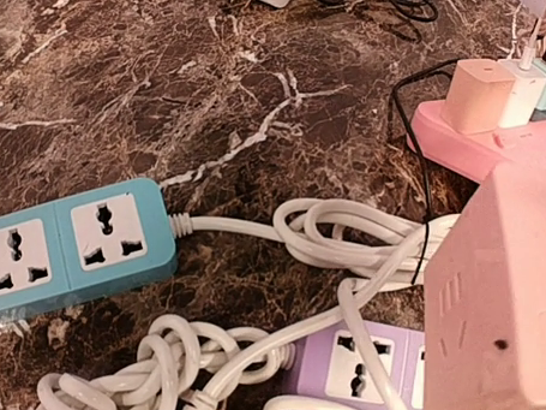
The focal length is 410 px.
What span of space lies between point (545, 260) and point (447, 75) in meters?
0.299

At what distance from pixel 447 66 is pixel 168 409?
13.50 inches

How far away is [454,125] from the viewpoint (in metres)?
0.251

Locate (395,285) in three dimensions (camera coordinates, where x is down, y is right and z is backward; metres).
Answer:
(0.045, 0.070, -0.224)

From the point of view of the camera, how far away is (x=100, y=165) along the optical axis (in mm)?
234

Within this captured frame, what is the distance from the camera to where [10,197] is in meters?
0.214

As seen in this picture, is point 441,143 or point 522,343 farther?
point 441,143

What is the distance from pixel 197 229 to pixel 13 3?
261 millimetres

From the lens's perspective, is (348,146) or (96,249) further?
(348,146)

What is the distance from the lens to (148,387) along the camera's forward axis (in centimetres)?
16.1

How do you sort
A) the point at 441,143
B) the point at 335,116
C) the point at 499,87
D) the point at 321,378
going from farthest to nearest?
the point at 335,116, the point at 441,143, the point at 499,87, the point at 321,378

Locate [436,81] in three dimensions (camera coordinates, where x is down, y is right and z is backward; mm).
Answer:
(-106, 140, -325)

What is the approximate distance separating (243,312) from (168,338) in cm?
4.9

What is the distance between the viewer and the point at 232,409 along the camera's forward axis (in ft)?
0.649

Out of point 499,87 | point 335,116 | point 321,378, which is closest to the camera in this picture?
point 321,378

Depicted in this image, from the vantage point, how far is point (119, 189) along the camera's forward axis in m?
0.200

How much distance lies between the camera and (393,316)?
0.775 feet

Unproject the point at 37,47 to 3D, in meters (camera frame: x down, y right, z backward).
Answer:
(-0.121, -0.173, -0.258)

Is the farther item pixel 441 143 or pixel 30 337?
pixel 441 143

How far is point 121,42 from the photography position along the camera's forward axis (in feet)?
0.896

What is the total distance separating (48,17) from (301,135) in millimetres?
221

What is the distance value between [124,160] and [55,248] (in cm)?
7.6

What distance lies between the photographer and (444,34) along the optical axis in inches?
14.05
